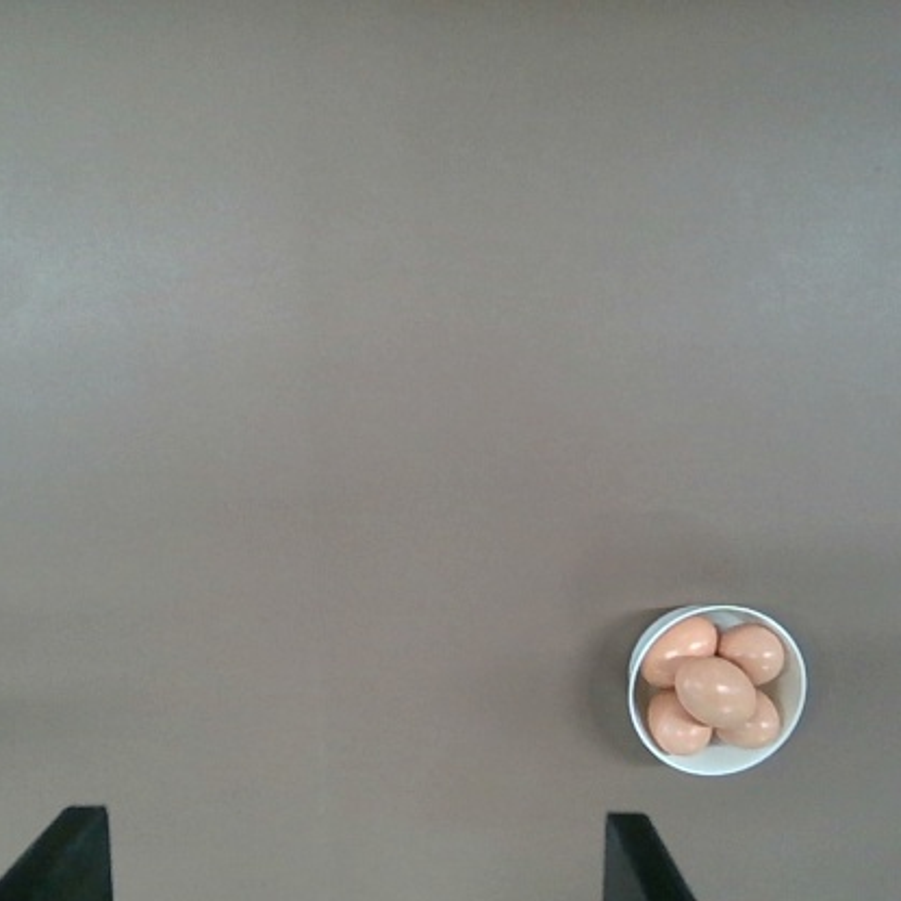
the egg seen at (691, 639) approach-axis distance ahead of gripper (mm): 383
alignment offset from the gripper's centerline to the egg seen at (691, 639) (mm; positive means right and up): [193, -61]
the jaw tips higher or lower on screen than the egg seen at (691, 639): lower
